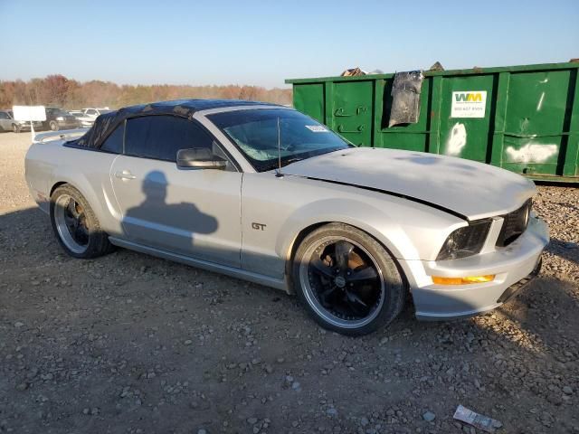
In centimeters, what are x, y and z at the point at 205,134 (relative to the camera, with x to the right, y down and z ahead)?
(-68, -67, 382)

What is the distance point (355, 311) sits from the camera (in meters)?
3.27

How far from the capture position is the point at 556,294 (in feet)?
12.2

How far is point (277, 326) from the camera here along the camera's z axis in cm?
346

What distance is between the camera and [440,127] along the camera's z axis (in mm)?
7742

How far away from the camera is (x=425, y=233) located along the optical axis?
9.11 ft

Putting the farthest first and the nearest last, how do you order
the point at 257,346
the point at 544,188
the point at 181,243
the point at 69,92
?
the point at 69,92 > the point at 544,188 > the point at 181,243 > the point at 257,346

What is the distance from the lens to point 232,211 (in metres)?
3.54

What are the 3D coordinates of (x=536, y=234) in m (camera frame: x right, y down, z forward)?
(1.76, 0.13, 3.35)

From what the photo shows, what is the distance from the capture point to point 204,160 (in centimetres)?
354

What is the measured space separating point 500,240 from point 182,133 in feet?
8.62

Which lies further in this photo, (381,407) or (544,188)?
(544,188)

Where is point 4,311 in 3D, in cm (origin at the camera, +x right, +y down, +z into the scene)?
(-232, 77, 383)

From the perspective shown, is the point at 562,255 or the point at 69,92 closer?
the point at 562,255

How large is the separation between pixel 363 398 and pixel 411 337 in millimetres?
748

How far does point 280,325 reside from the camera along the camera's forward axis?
348cm

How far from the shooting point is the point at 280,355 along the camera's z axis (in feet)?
10.2

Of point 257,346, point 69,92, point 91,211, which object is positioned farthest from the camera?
point 69,92

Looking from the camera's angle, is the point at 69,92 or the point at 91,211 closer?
the point at 91,211

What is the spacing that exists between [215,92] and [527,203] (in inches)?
2331

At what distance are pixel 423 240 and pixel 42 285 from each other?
11.5ft

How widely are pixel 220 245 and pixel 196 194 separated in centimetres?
44

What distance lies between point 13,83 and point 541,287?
2624 inches
